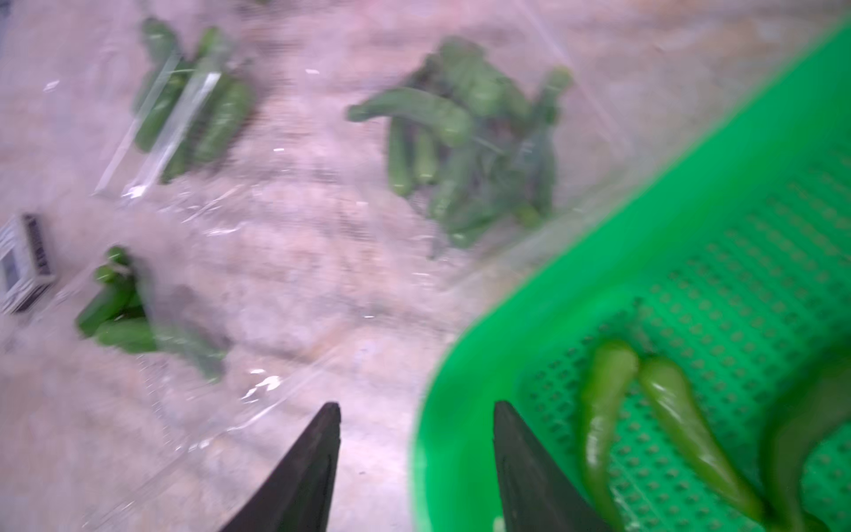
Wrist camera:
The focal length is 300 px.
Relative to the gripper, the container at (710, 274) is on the right.
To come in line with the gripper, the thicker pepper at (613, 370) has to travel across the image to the left.
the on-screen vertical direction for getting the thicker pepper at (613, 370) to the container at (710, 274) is up
